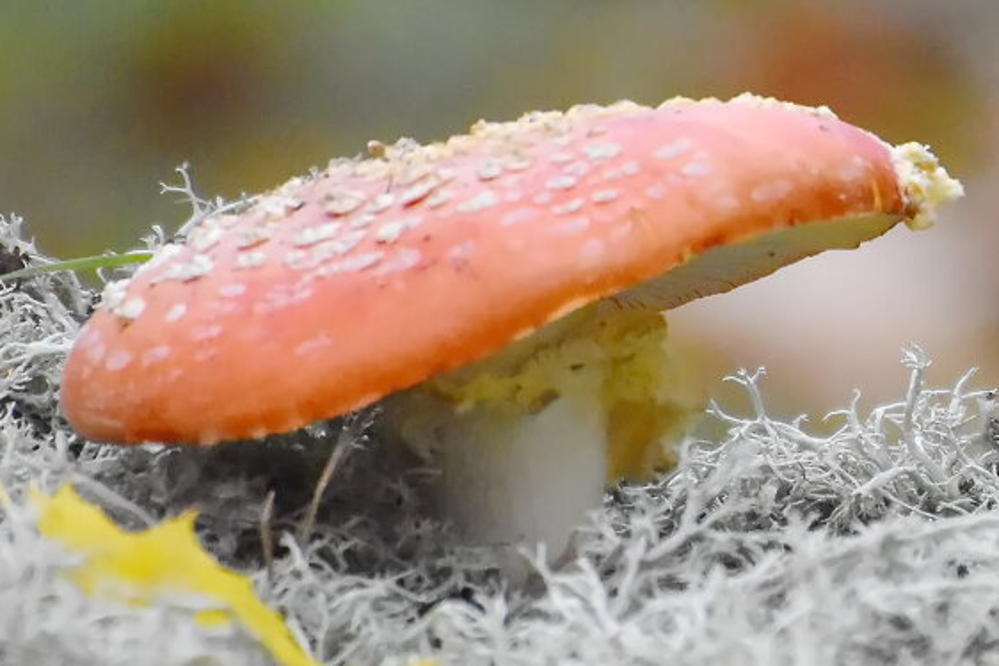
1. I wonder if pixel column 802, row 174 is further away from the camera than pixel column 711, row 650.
Yes
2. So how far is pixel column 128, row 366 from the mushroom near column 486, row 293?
56mm
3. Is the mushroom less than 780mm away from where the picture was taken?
Yes
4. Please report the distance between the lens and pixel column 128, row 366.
465mm
